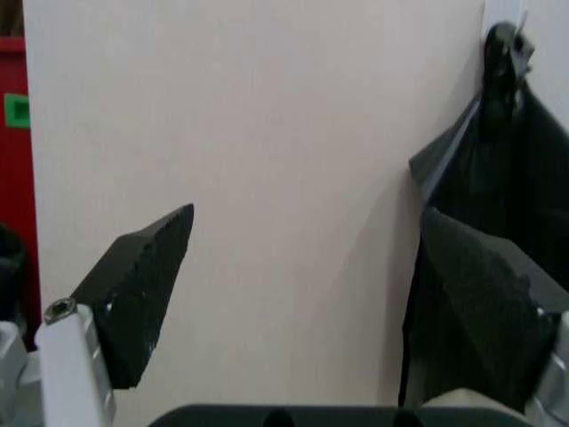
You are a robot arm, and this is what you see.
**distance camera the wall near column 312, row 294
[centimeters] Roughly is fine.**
It's about 41 cm away.

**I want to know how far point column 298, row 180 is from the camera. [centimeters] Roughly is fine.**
Maybe 40 cm.

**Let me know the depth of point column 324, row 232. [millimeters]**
Estimated at 405 mm.

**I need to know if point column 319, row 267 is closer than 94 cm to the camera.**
yes

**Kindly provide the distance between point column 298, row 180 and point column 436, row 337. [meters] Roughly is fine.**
Close to 0.25 m.

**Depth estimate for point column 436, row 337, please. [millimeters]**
It's 400 mm away.

